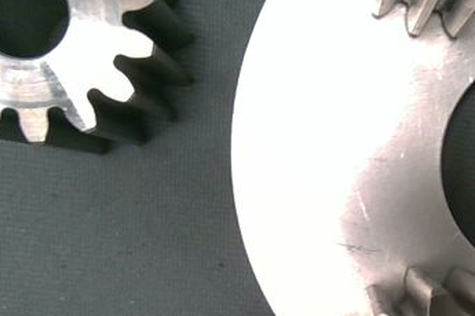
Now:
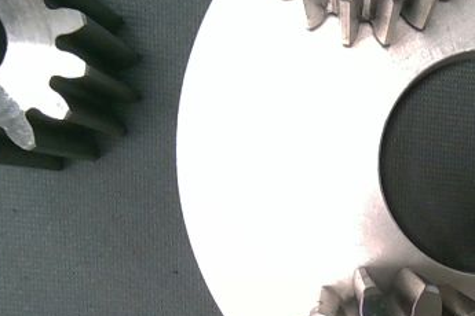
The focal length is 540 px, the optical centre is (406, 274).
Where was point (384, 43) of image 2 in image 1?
[454, 35]
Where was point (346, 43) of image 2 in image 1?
[414, 33]
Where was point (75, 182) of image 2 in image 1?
[119, 167]
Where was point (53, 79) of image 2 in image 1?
[117, 57]
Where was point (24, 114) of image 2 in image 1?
[85, 95]
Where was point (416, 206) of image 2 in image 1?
[472, 205]
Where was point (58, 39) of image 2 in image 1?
[125, 15]
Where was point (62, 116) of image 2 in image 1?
[126, 97]
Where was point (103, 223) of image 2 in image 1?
[148, 211]
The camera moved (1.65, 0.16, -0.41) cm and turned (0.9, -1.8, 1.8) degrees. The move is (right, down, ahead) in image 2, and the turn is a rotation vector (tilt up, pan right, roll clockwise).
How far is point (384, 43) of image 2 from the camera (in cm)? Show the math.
Same point in image 1: (454, 35)
Lens distortion: small
With the camera's turn undone = (454, 35) rotated by (-0.9, 1.8, -1.8) degrees = (463, 43)
Shift in x = 463 - 384 = 79 px
Pixels from centre = 463 - 406 = 57 px
Depth = (focal length * move right - pixels from centre * move ahead) / shift = (540 * 1.65 - 57 * (-0.41)) / 79 = (891 - (-23.37)) / 79 = 914.37 / 79 = 11.6 cm
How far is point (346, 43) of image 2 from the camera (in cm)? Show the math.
Same point in image 1: (414, 33)
Lens distortion: small
With the camera's turn undone = (414, 33) rotated by (-0.9, 1.8, -1.8) degrees = (423, 43)
Shift in x = 423 - 346 = 77 px
Pixels from centre = 423 - 406 = 17 px
Depth = (focal length * move right - pixels from centre * move ahead) / shift = (540 * 1.65 - 17 * (-0.41)) / 77 = (891 - (-6.97)) / 77 = 897.97 / 77 = 11.7 cm
